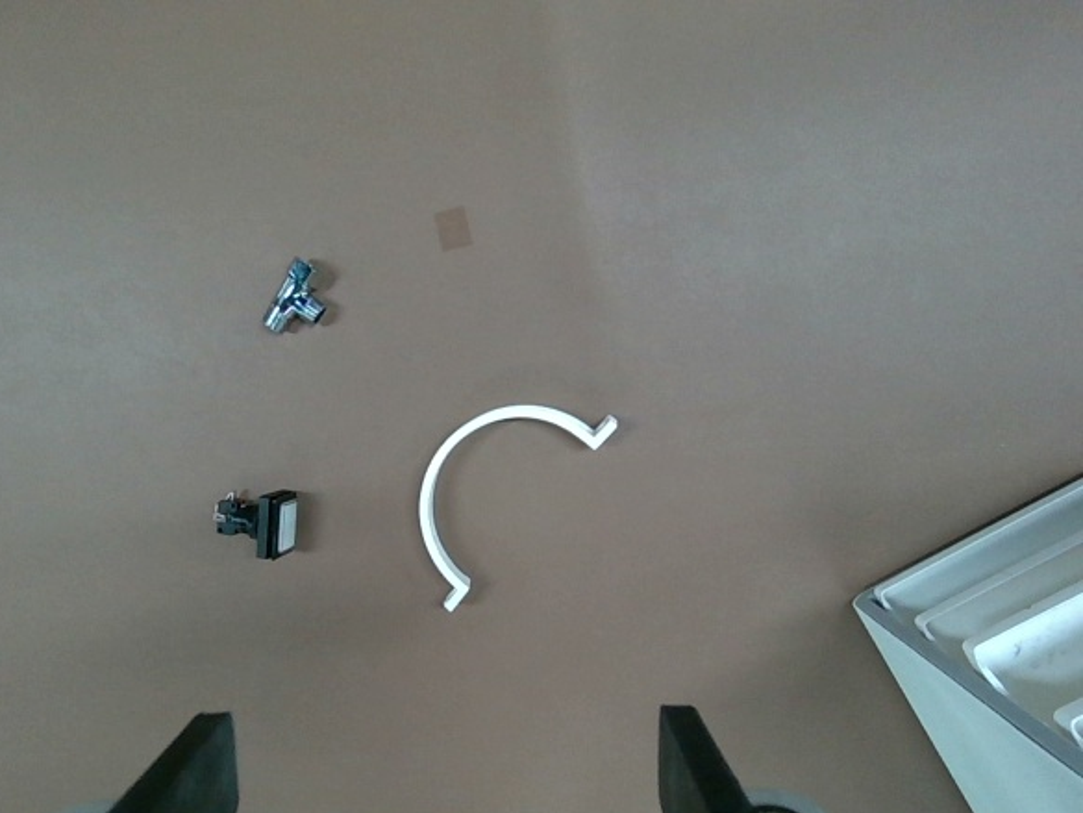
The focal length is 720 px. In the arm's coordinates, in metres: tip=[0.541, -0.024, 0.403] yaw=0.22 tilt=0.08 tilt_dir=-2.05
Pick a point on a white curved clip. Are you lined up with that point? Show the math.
White curved clip: pixel (521, 412)
Spot straight below the gripper: (510, 452)
Error right in the image ≈ 0.008 m
Error up in the image ≈ 0.033 m
Image right, in the arm's axes = (cos(yaw), sin(yaw)) = (cos(0.22), sin(0.22)) = (0.976, 0.218)
Image up, in the arm's axes = (-sin(yaw), cos(yaw)) = (-0.218, 0.976)
Move = error right × image right + error up × image up = 0.008 × (0.976, 0.218) + 0.033 × (-0.218, 0.976) = (0.001, 0.034) m
Target = tip + move = (0.541, -0.024) + (0.001, 0.034) = (0.542, 0.010) m
Distance to move = √(0.001² + 0.034²) = 0.034 m
Lined up (within 0.02 m)? 0.034 ≥ 0.02, so no
